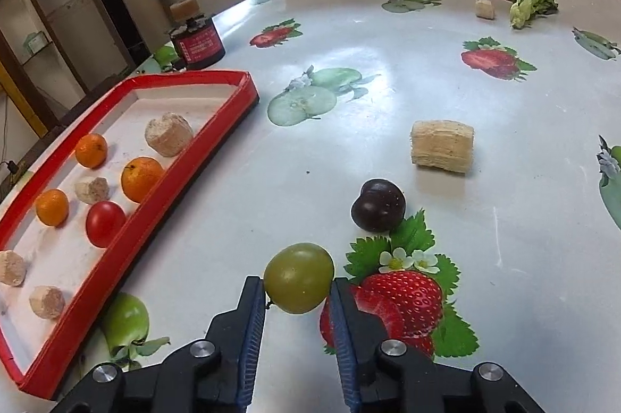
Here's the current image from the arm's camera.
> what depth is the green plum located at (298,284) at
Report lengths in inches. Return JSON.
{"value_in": 4.5}
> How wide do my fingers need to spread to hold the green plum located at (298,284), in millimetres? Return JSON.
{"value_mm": 27}
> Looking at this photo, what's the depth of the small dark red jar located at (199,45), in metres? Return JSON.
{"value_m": 0.352}
